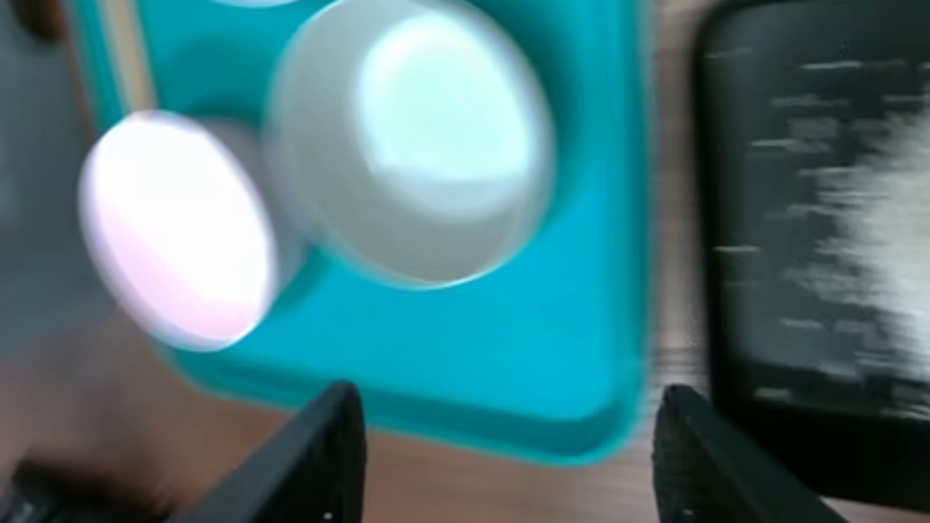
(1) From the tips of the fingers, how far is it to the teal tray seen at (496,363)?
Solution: roughly 0.259 meters
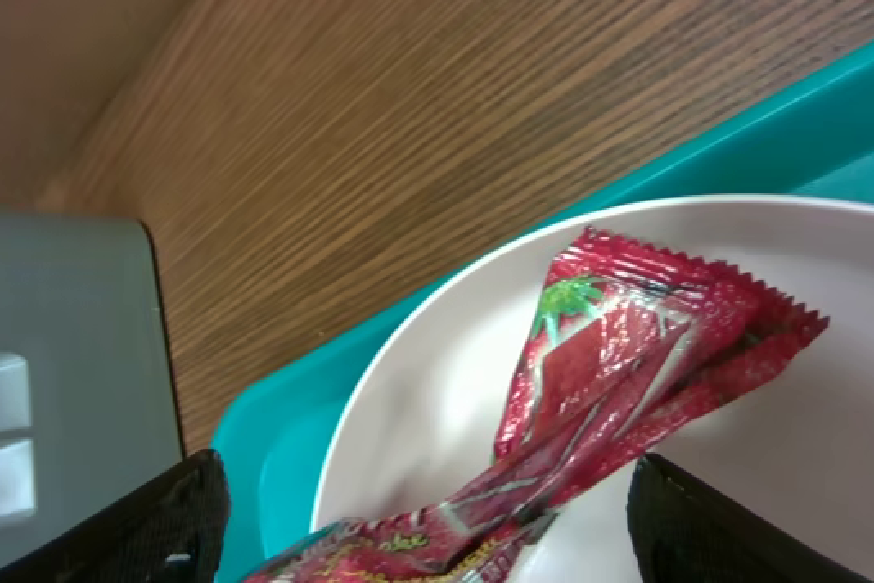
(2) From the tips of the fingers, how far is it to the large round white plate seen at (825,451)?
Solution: roughly 0.075 meters
